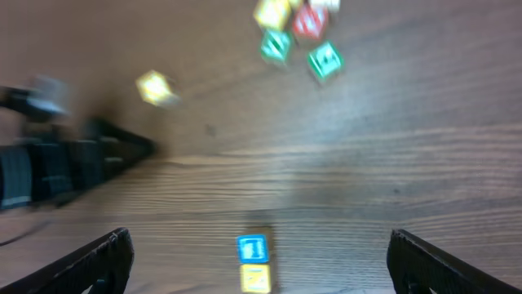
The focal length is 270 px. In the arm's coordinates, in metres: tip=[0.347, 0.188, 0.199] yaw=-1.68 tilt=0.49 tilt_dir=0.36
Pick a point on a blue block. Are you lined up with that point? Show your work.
Blue block: at (253, 244)
Going straight down, the gripper lands at: (303, 177)
Offset right in the picture: about -0.051 m
Offset up in the picture: about -0.070 m
Picture right, in the arm's axes = (cos(yaw), sin(yaw)) = (cos(-1.68), sin(-1.68)) = (-0.109, -0.994)
Picture up, in the arm's axes = (-sin(yaw), cos(yaw)) = (0.994, -0.109)
Move = offset right * picture right + offset up * picture up = -0.051 * (-0.109, -0.994) + (-0.070) * (0.994, -0.109) = (-0.064, 0.058) m
Goal = tip + move = (0.347, 0.188) + (-0.064, 0.058) = (0.283, 0.246) m
Distance to move = sqrt((-0.064)^2 + 0.058^2) = 0.086 m
Lined up (within 0.02 m)? 0.086 >= 0.02, so no
